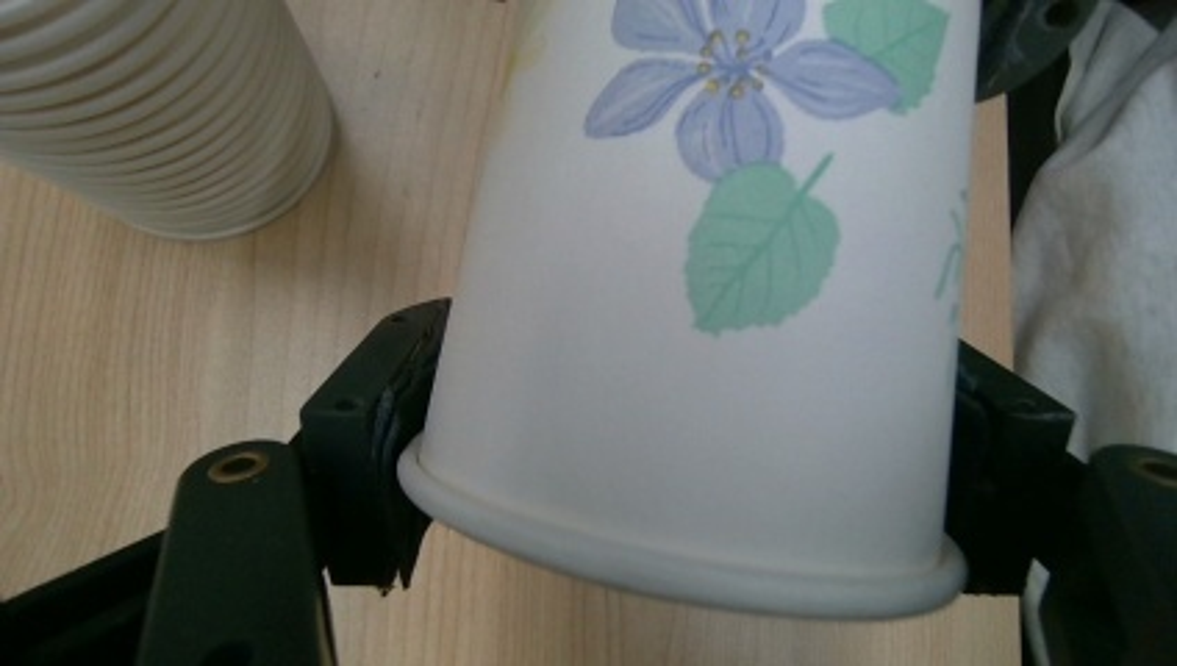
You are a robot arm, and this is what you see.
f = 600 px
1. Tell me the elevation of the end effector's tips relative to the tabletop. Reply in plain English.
I'd estimate 7.2 centimetres.
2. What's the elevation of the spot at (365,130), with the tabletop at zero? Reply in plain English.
Its height is 0.0 centimetres.
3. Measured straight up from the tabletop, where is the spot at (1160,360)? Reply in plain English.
Its height is 3.1 centimetres.
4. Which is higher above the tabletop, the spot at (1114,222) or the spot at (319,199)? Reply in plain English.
It's the spot at (1114,222).
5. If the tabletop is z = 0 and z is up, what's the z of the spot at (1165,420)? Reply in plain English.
Its height is 2.6 centimetres.
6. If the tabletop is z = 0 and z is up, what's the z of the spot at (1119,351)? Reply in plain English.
Its height is 2.4 centimetres.
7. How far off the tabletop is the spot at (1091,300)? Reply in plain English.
It's 1.9 centimetres up.
